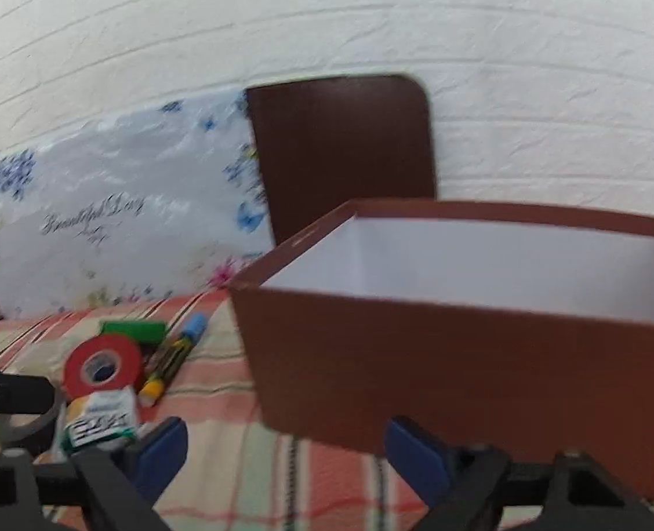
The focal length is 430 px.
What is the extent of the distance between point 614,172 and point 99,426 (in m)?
0.650

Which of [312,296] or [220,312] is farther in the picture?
[220,312]

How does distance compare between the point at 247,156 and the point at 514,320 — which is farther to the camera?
the point at 247,156

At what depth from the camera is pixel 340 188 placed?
0.495 m

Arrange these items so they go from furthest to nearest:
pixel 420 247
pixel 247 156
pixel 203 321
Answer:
1. pixel 247 156
2. pixel 203 321
3. pixel 420 247

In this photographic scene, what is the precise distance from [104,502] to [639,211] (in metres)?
0.681

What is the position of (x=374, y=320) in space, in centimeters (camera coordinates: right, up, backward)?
(2.1, -2.4, -18.8)

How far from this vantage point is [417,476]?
0.104 metres

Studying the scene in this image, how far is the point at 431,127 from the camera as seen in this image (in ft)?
1.557

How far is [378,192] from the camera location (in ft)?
1.624

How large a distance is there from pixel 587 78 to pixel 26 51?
764 millimetres

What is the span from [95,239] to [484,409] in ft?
1.676

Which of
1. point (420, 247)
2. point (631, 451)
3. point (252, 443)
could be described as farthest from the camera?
point (420, 247)

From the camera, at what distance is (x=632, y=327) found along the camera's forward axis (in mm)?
138

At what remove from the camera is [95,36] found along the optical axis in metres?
0.455

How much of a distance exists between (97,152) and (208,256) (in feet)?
0.662

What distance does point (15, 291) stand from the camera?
0.538 m

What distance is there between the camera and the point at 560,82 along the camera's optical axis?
1.526 feet

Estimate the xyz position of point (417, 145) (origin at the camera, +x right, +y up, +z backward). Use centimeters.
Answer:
(10.5, 14.0, -47.9)

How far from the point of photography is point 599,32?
43.8cm

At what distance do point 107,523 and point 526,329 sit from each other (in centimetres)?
15.6

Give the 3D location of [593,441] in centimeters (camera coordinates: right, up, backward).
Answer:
(12.7, -7.6, -16.2)

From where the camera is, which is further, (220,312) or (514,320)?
(220,312)
